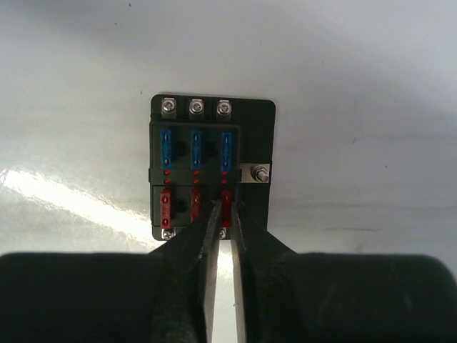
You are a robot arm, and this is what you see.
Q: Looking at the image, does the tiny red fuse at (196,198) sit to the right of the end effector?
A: no
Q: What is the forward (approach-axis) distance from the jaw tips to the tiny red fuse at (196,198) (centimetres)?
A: 0.8
